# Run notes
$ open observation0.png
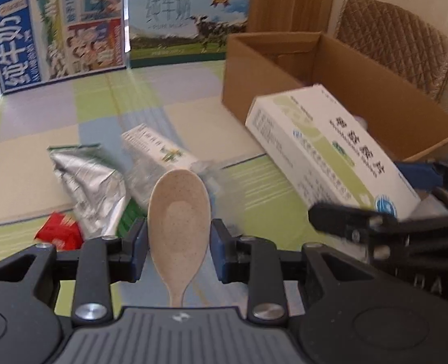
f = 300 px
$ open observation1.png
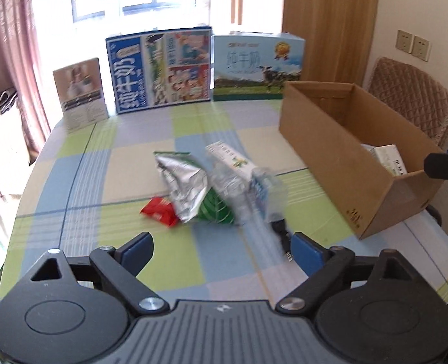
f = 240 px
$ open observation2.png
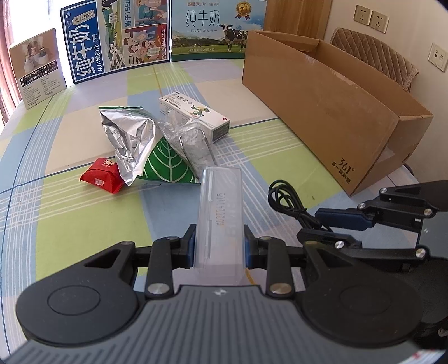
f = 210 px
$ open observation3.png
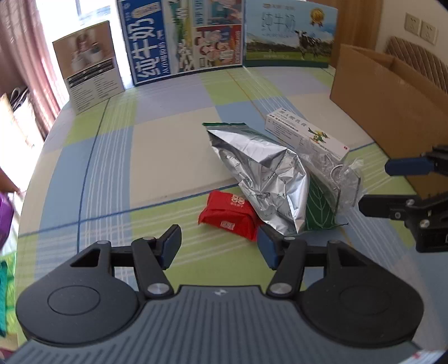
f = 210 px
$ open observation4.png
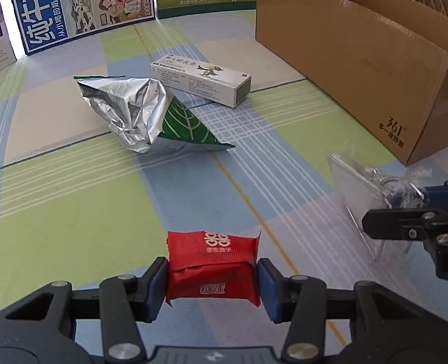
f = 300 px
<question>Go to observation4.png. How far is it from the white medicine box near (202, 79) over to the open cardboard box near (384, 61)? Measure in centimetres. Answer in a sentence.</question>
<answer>The real-world distance between the white medicine box near (202, 79) and the open cardboard box near (384, 61) is approximately 20 cm.</answer>
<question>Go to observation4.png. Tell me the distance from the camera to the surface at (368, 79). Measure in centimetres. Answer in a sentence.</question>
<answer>The camera is separated from the surface at (368, 79) by 29 cm.</answer>
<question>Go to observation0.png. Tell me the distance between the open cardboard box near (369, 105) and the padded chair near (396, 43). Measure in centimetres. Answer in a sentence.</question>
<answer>A straight line from the open cardboard box near (369, 105) to the padded chair near (396, 43) would be 45 cm long.</answer>
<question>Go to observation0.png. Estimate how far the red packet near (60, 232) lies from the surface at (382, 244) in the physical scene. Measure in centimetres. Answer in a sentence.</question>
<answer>The red packet near (60, 232) lies at a distance from the surface at (382, 244) of about 28 cm.</answer>
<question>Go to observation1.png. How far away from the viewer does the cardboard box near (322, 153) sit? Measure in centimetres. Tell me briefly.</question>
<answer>The depth of the cardboard box near (322, 153) is 40 cm.</answer>
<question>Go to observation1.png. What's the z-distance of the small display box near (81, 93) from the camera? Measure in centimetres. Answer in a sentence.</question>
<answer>Seen from the camera, the small display box near (81, 93) lies at a depth of 51 cm.</answer>
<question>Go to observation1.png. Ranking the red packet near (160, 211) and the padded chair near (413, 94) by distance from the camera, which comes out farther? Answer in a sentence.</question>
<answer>Out of the red packet near (160, 211) and the padded chair near (413, 94), the one further from the camera is the padded chair.</answer>
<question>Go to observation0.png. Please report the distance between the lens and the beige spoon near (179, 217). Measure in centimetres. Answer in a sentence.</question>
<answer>Along the camera's viewing axis, the beige spoon near (179, 217) is 16 cm out.</answer>
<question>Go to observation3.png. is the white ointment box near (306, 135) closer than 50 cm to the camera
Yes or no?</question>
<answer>Yes.</answer>
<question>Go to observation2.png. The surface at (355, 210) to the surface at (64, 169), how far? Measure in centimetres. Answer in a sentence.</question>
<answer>The surface at (64, 169) lies at a distance from the surface at (355, 210) of about 35 cm.</answer>
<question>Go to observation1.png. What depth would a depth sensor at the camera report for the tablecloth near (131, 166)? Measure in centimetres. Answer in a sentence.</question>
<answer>Relative to the camera, the tablecloth near (131, 166) sits at a depth of 46 cm.</answer>
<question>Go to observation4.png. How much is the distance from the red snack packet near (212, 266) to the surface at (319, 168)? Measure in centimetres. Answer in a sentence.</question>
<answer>Between the red snack packet near (212, 266) and the surface at (319, 168), the distance is 17 cm.</answer>
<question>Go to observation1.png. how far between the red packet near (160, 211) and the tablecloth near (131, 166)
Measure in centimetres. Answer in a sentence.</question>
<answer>Measured point to point, the red packet near (160, 211) and the tablecloth near (131, 166) are 16 cm apart.</answer>
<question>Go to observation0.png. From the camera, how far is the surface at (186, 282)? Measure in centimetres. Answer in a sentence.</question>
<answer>In camera coordinates, the surface at (186, 282) has a depth of 15 cm.</answer>
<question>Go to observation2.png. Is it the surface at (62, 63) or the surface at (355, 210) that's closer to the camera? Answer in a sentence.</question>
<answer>Checking the surface at (62, 63) against the surface at (355, 210), the one with less depth is the surface at (355, 210).</answer>
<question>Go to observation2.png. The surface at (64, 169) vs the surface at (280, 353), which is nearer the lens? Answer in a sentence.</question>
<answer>When the surface at (64, 169) and the surface at (280, 353) are compared by distance to the camera, the closer is the surface at (280, 353).</answer>
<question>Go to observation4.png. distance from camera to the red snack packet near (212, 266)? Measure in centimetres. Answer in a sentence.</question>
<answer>The red snack packet near (212, 266) is at a depth of 14 cm.</answer>
